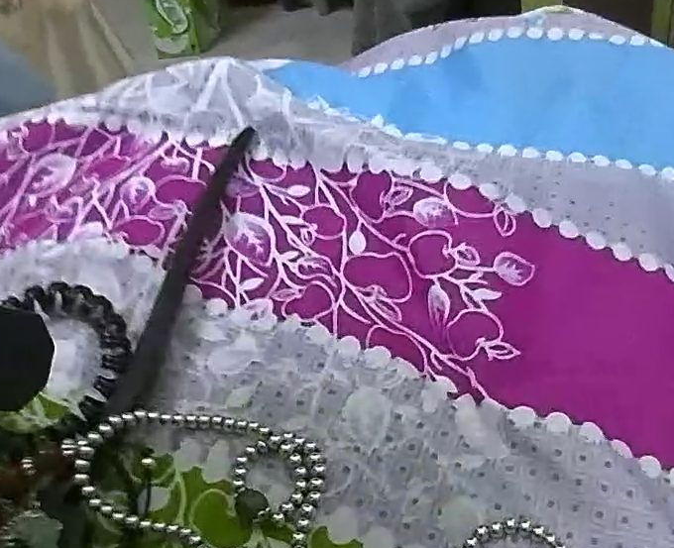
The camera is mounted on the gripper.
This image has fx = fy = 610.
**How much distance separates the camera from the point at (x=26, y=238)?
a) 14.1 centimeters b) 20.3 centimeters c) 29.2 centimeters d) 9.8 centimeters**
b

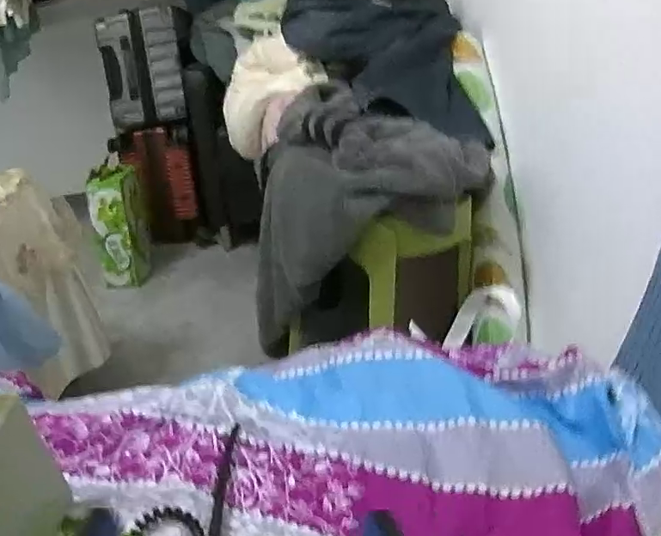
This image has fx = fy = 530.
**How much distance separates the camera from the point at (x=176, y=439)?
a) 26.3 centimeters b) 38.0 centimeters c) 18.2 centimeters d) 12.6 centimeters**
b

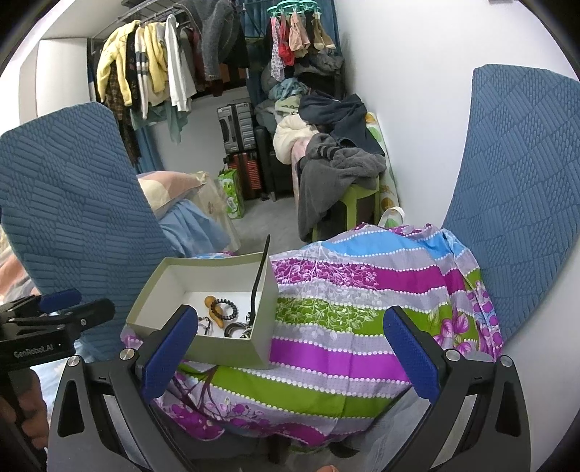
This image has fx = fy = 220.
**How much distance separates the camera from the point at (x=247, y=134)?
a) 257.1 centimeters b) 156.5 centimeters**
b

